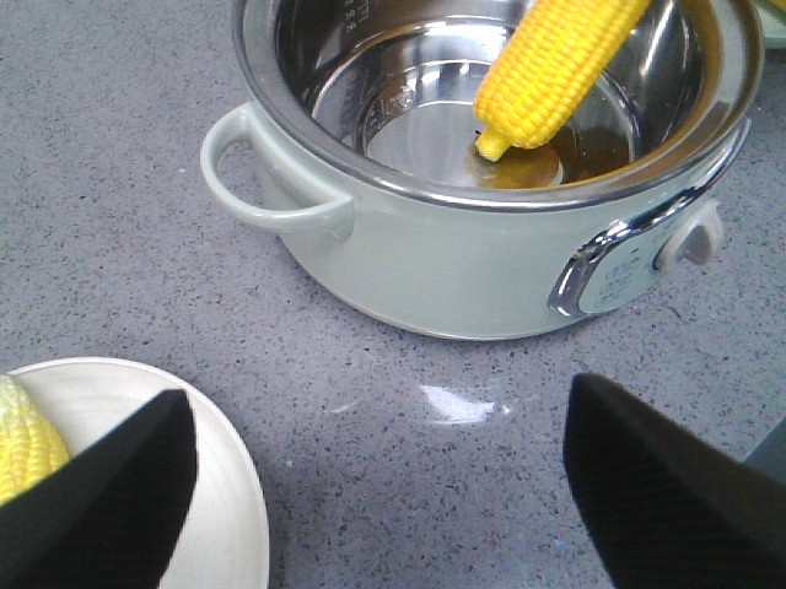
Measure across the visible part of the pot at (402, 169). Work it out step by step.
Physical span ≈ 21.3 cm
Edge pixels: (203, 169), (723, 169)
Apparent span = 723 - 203 = 520 px
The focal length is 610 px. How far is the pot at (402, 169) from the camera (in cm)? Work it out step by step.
Distance from the camera = focal length · physical span / apparent span = 610 · 21.3 / 520 = 25.0 cm
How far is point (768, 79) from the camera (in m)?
0.45
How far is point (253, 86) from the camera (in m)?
0.26
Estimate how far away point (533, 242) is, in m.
0.24
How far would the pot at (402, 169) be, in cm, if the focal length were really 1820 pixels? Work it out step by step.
Distance from the camera = focal length · physical span / apparent span = 1820 · 21.3 / 520 = 74.5 cm
